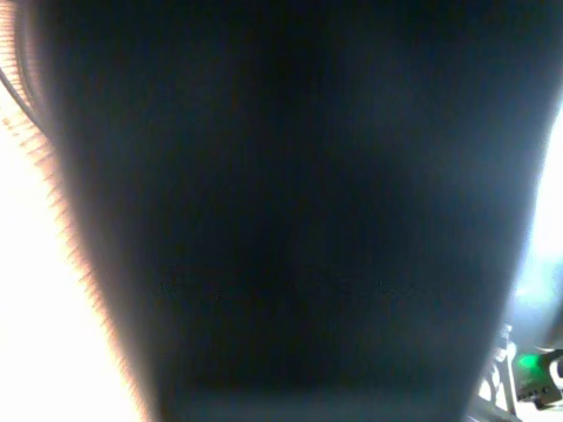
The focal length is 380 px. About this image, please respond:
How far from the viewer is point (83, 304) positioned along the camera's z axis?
28.6 cm

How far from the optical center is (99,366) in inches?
10.98

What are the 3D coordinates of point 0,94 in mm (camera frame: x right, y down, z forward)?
(-201, -84, 285)

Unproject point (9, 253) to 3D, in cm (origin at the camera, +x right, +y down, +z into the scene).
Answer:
(-17.0, 2.7, 25.0)

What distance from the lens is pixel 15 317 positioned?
0.240m

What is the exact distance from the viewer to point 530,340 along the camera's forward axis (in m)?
0.189

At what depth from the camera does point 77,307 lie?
0.921 feet

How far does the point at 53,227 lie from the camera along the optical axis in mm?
285

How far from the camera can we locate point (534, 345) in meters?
0.194

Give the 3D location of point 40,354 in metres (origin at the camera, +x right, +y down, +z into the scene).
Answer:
(-0.149, 0.089, 0.244)

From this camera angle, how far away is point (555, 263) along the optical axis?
0.559ft

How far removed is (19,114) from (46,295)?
0.450ft

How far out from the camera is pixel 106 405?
0.894 ft
